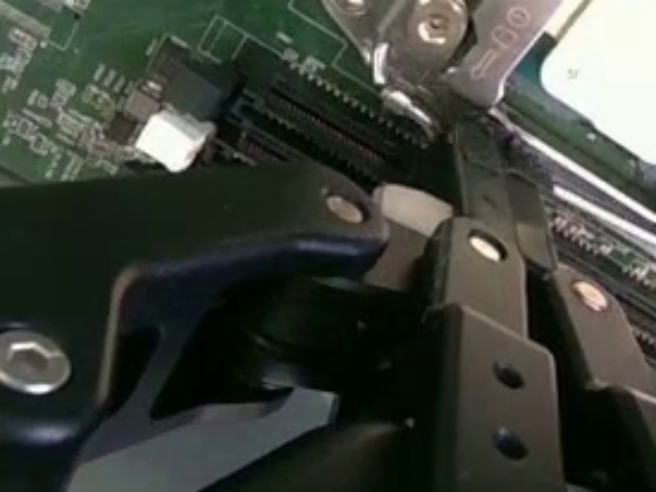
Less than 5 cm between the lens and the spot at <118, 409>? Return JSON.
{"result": false}
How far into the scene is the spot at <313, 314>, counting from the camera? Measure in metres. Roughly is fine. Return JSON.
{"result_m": 0.11}
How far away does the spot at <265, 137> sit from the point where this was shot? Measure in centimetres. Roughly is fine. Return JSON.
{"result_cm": 15}
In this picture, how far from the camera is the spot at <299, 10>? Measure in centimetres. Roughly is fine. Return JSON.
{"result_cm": 15}
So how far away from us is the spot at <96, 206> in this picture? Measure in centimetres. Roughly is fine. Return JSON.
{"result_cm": 9}
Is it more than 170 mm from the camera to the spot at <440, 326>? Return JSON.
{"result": false}
